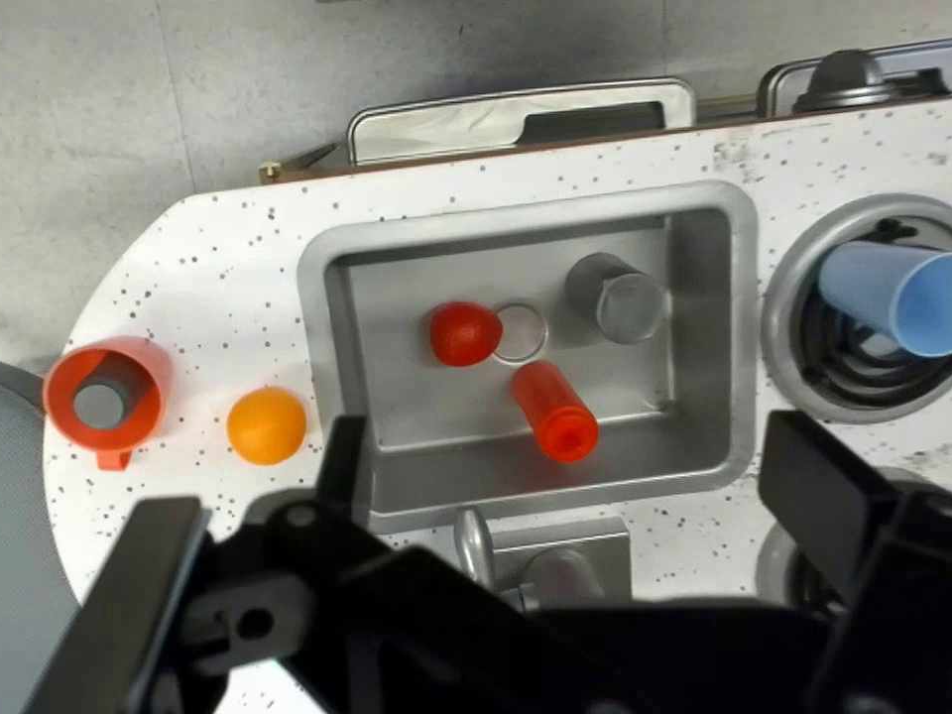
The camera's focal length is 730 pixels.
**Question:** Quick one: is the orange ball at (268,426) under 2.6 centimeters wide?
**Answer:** No

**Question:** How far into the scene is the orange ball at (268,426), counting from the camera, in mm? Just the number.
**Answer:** 378

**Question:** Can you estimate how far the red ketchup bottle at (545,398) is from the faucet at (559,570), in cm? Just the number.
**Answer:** 9.9

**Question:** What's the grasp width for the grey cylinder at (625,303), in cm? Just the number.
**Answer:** 3.7

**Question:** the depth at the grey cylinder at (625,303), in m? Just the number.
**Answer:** 0.411

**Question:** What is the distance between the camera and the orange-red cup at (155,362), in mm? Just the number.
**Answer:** 374

